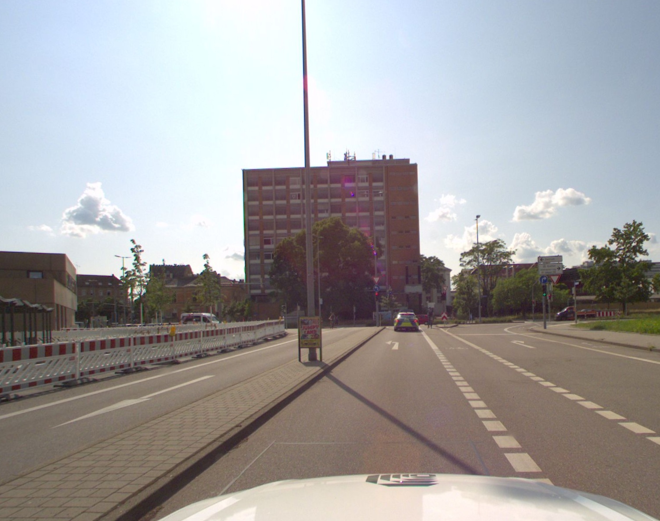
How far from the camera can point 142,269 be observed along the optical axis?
2569 centimetres

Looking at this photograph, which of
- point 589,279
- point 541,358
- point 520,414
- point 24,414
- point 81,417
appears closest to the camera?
point 520,414

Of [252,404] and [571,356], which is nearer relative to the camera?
[252,404]

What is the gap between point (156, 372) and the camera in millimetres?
13249

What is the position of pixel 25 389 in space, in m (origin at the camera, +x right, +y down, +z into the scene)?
(-6.49, 2.83, 10.19)

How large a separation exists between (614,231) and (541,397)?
74.5 metres

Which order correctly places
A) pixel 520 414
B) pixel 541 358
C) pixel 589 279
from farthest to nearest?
pixel 589 279 → pixel 541 358 → pixel 520 414

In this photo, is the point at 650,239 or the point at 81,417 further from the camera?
the point at 650,239

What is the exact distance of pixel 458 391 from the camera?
7719 mm

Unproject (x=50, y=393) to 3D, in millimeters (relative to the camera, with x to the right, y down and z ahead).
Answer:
(-6103, 2987, 10357)

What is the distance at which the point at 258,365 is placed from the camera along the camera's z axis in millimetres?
12734

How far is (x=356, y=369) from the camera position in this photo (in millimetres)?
11262

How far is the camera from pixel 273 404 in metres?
6.67

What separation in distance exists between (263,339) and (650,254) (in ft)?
213

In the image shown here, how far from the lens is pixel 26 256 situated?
40877mm

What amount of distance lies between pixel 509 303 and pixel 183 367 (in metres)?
66.7

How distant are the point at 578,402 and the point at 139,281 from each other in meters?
24.2

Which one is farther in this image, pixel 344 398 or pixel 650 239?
pixel 650 239

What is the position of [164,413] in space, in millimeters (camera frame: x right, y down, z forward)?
(-2365, 2235, 6495)

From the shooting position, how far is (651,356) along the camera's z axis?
12345 mm

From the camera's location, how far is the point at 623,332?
2065 cm

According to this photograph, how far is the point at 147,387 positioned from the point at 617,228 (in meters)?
76.9

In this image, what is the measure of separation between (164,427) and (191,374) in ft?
21.7
